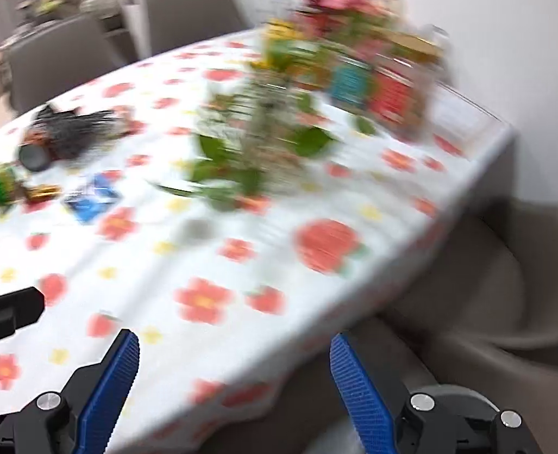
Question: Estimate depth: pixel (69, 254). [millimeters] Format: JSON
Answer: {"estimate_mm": 361}

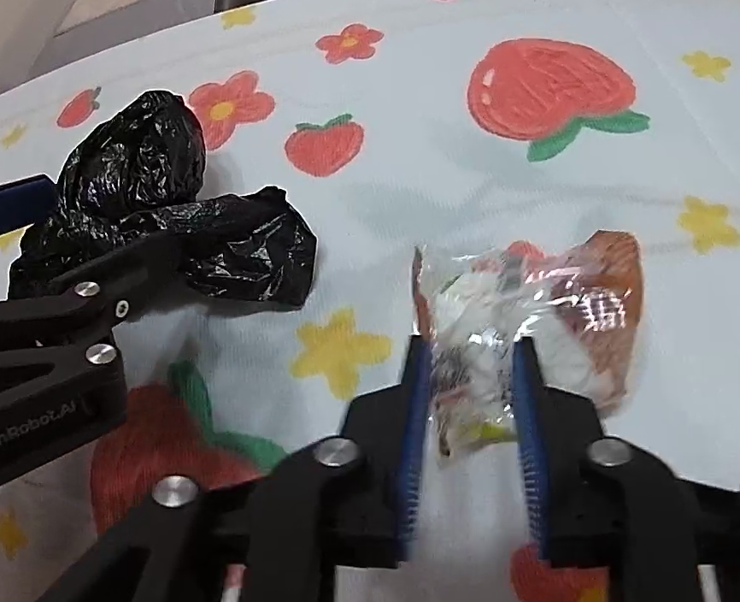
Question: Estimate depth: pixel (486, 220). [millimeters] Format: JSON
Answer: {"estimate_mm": 184}

